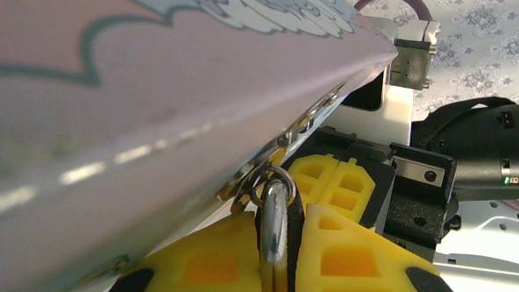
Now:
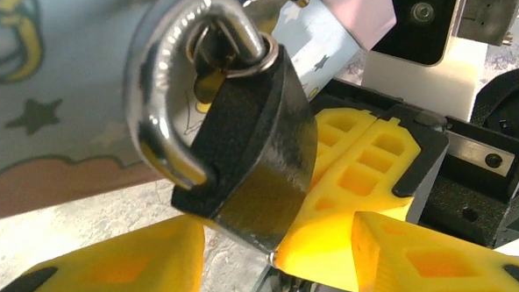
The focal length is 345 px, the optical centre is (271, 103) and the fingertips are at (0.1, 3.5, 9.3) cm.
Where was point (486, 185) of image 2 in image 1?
[427, 196]
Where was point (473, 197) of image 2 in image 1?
[420, 207]
